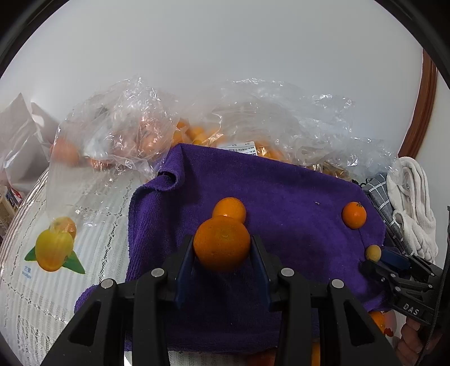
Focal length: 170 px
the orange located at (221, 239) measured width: 3.6cm
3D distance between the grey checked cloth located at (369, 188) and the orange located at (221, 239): 35.5cm
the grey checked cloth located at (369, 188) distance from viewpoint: 26.7cm
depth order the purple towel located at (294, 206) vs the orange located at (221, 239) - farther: The purple towel
